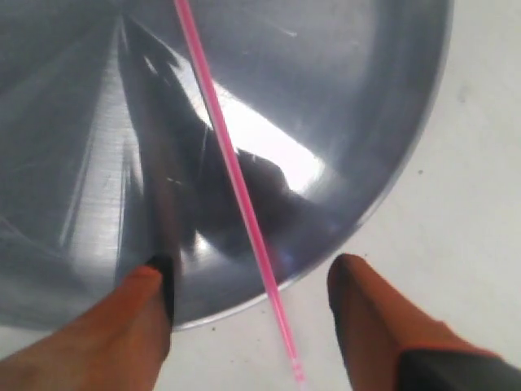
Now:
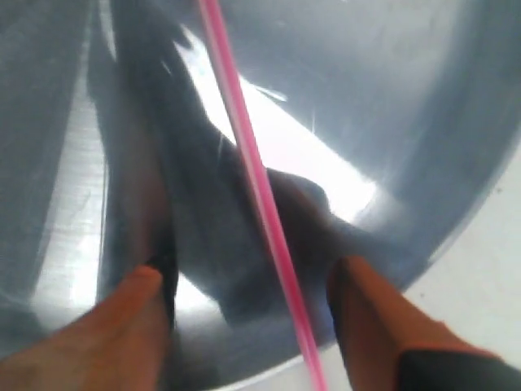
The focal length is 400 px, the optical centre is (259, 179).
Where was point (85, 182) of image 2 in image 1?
[107, 168]
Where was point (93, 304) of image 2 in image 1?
[113, 258]
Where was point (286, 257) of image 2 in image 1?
[256, 221]
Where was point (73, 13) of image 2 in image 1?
[99, 47]
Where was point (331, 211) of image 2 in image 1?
[289, 188]
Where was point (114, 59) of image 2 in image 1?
[127, 78]
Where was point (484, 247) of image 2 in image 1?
[412, 213]
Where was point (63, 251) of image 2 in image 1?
[91, 218]
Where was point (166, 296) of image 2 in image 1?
on the gripper
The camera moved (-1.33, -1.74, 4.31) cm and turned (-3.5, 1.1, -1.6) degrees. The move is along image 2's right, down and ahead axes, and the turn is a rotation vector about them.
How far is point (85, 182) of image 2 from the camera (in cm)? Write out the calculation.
Match in image 1: (107, 168)
Lens distortion: small
Without the rotation = (107, 168) rotated by (3.5, -1.1, 1.6) degrees = (98, 139)
Shift in y = 139 − 182 = -43 px
Pixels from centre = 139 − 179 = -40 px
Depth = (focal length × move down − pixels from centre × move ahead) / shift = (400 × (-1.74) − (-40) × 4.31) / (-43) = (-696 − (-172.4)) / (-43) = -523.6 / (-43) = 12.2 cm
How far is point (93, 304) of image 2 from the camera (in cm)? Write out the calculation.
Match in image 1: (113, 258)
Lens distortion: small
Without the rotation = (113, 258) rotated by (3.5, -1.1, 1.6) degrees = (104, 229)
Shift in y = 229 − 304 = -75 px
Pixels from centre = 229 − 179 = 50 px
Depth = (focal length × move down − pixels from centre × move ahead) / shift = (400 × (-1.74) − 50 × 4.31) / (-75) = (-696 − 215.5) / (-75) = -911.5 / (-75) = 12.2 cm
